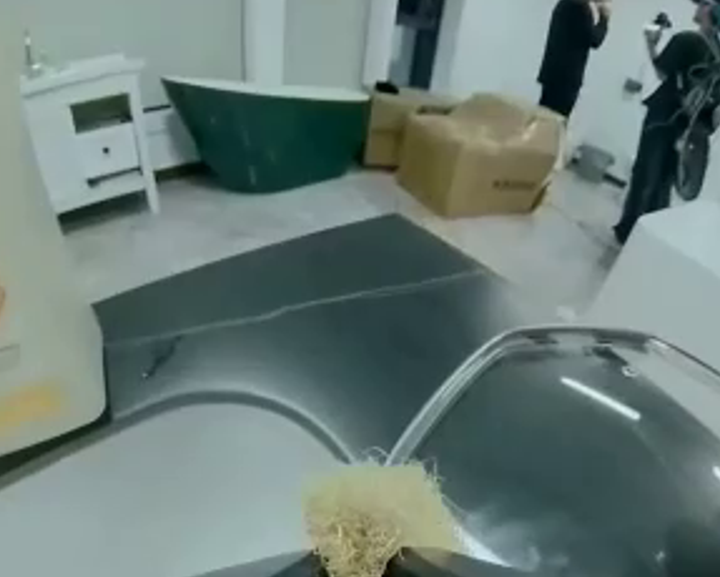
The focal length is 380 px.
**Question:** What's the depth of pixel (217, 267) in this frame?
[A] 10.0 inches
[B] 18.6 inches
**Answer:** A

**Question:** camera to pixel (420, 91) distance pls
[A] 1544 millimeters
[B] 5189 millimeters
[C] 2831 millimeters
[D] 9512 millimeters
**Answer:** C

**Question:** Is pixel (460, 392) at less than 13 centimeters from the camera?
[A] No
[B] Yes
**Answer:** A

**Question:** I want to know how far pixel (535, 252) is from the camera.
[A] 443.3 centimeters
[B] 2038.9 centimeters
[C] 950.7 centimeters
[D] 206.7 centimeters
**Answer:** D

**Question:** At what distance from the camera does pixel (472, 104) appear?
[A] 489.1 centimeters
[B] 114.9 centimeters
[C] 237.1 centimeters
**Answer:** C

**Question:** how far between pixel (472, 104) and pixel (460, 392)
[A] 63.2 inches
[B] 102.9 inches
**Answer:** B

